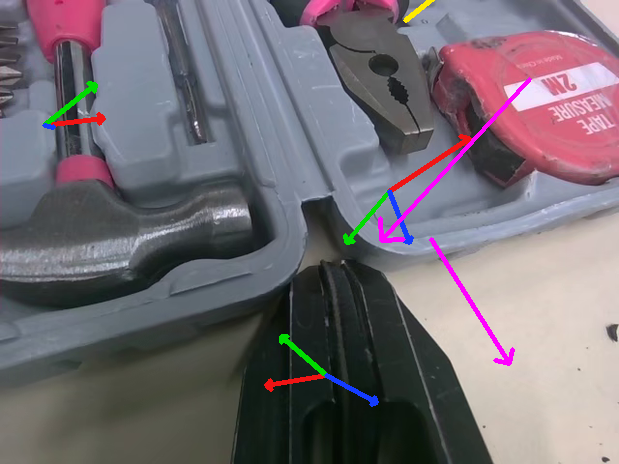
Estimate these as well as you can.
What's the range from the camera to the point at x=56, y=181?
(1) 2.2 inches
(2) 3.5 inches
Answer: (2)
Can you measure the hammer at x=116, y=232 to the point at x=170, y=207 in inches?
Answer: 0.5 inches.
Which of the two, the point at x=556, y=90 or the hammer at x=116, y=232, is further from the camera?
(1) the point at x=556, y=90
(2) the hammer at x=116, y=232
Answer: (1)
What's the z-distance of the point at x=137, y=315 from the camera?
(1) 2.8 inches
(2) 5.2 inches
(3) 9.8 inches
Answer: (1)
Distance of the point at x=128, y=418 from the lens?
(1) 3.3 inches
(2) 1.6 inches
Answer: (1)
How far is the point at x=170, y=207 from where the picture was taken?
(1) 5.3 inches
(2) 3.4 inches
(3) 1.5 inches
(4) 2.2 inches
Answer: (2)
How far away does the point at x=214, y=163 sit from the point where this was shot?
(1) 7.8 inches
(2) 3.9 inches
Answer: (2)
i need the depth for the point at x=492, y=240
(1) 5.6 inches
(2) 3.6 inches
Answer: (2)
